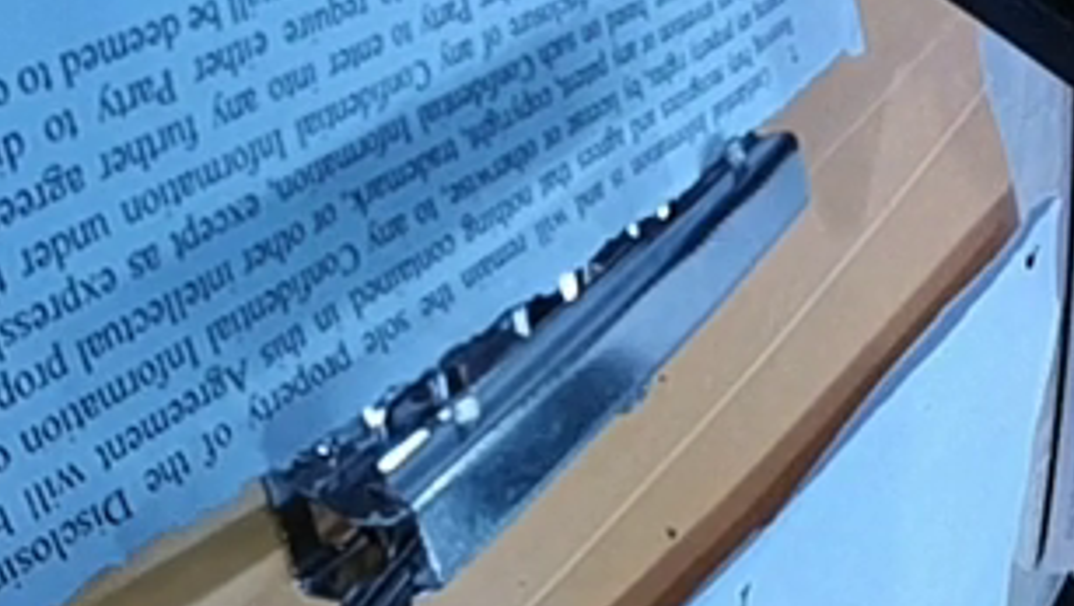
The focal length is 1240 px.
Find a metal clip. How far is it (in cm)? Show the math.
Pixel: (421, 478)
Opposite edges: (371, 410), (501, 527)
Span in the image = sqrt((501 - 371)^2 + (527 - 410)^2) = 175 px
True span ≈ 1.8 cm
Depth = focal length * true span / span in the image = 1240 * 1.8 / 175 = 12.8 cm
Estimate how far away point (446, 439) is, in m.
0.120
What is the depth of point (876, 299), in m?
0.220
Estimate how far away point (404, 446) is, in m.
0.118
